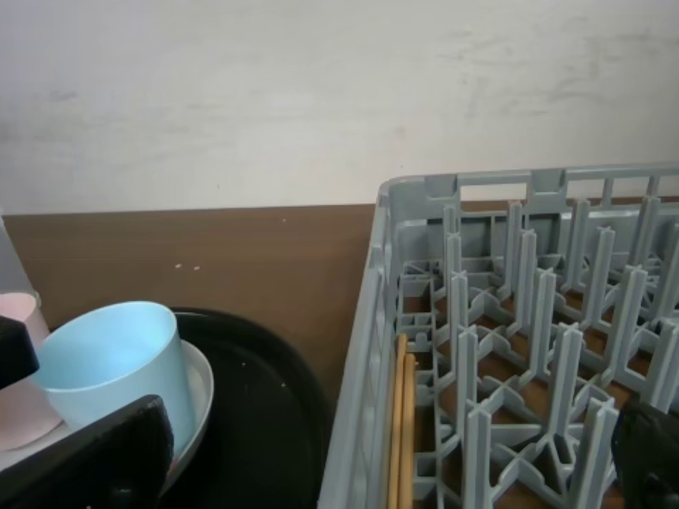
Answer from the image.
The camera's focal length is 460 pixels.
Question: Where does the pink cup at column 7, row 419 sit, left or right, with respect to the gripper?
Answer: left

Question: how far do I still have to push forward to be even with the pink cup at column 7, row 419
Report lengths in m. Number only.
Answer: 0.140

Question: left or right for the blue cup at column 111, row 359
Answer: left

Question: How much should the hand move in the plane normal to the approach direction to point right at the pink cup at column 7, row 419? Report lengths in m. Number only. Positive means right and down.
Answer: [-0.234, 0.139]

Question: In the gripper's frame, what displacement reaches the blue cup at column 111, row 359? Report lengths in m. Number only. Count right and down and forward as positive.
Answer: [-0.173, 0.108, 0.159]

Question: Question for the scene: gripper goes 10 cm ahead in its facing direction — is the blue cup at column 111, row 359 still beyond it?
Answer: Yes.

